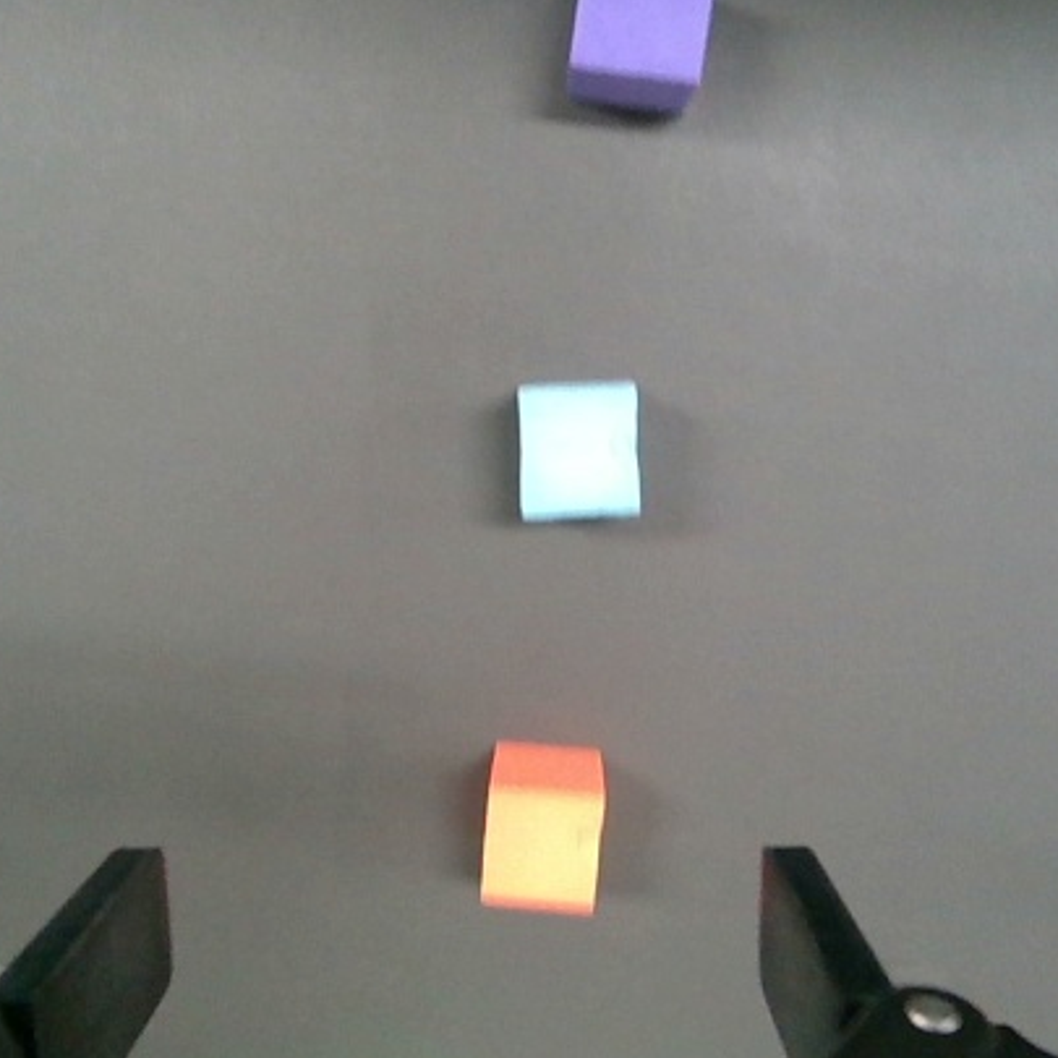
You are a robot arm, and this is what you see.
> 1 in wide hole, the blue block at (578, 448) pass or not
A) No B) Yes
A)
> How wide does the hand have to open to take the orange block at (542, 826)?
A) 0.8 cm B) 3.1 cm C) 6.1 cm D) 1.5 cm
C)
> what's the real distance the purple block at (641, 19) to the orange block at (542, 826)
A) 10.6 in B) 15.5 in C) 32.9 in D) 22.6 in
B)
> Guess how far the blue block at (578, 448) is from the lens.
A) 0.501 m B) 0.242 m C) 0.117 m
A)
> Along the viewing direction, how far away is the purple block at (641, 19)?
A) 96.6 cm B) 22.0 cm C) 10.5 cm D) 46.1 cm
D)
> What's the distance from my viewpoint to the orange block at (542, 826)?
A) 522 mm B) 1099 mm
A)
